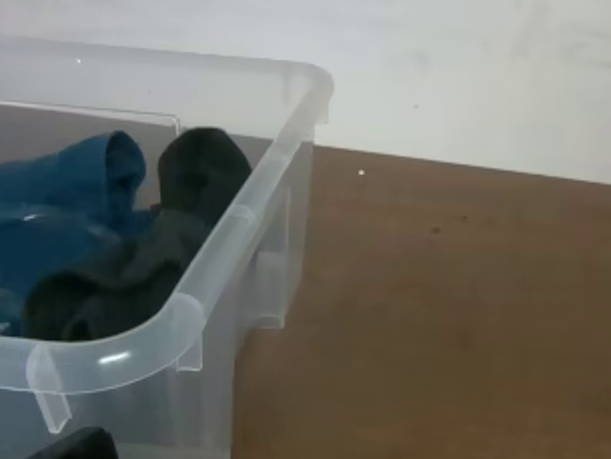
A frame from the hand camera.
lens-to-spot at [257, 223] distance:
9.6 inches
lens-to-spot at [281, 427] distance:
13.2 inches
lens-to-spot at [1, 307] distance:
12.6 inches
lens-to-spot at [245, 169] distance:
13.5 inches
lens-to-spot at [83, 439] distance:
3.6 inches
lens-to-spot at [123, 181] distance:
16.0 inches
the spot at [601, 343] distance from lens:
15.0 inches
